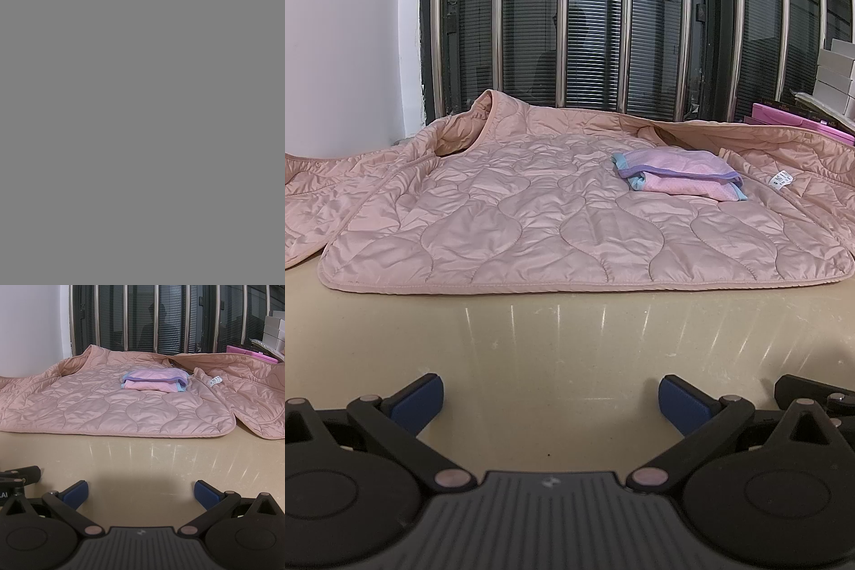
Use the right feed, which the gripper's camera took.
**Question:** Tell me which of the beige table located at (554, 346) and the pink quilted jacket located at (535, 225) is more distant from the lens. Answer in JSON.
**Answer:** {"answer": "pink quilted jacket"}

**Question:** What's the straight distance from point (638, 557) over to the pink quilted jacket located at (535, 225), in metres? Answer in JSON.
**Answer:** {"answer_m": 0.259}

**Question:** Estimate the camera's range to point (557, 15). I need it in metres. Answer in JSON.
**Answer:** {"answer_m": 0.529}

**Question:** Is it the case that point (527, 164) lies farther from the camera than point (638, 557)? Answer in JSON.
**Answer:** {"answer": true}

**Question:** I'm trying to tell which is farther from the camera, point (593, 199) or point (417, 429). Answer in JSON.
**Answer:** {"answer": "point (593, 199)"}

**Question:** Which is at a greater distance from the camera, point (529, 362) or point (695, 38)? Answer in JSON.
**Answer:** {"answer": "point (695, 38)"}

